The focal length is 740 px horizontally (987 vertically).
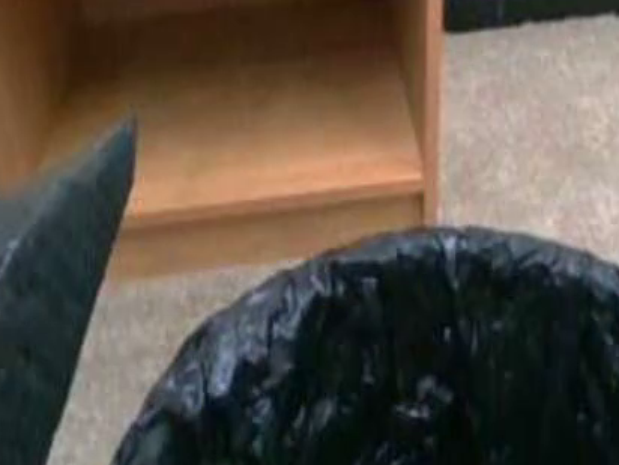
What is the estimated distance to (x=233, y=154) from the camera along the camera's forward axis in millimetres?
742

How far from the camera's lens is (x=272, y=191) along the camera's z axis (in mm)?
702

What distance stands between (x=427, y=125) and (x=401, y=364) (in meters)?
0.371

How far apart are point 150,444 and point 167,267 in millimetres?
469

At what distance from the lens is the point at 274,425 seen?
321 mm

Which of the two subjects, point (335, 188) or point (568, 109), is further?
point (568, 109)

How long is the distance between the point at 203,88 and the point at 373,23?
0.214m

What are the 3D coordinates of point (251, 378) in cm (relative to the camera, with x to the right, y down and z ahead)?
(-2.3, 4.4, 30.8)

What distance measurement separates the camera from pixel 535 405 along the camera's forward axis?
1.077ft

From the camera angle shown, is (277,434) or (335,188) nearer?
(277,434)

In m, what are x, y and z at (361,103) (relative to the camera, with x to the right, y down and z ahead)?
(0.057, -0.105, 0.779)

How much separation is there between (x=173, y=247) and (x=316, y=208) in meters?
0.141

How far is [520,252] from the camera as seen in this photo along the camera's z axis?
314 mm

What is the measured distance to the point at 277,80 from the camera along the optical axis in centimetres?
81.8

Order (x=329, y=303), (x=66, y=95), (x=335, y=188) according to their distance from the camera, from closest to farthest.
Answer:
(x=329, y=303), (x=335, y=188), (x=66, y=95)

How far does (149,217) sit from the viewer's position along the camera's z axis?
0.703 meters

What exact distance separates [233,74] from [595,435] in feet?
1.954

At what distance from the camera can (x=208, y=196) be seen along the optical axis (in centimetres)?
70.6

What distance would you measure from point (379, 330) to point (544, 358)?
7.3 centimetres

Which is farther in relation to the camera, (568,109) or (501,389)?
(568,109)

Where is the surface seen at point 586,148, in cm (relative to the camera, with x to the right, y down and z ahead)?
(31.6, -7.2, 81.4)

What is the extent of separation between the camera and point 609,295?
292 millimetres

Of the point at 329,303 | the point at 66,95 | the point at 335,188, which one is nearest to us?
the point at 329,303
